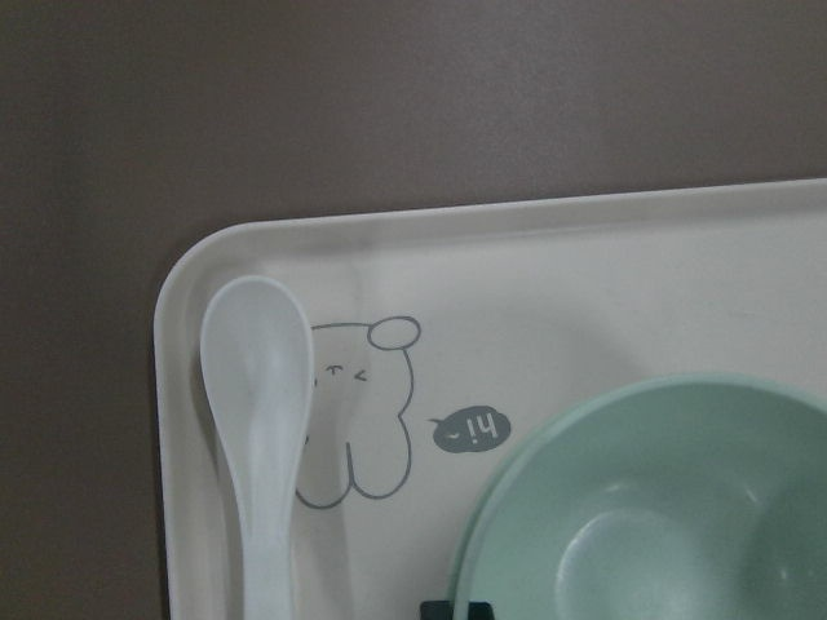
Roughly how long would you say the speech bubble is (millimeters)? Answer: 29 millimetres.
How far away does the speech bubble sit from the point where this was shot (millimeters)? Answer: 216 millimetres.
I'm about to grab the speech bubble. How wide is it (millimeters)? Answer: 16 millimetres.
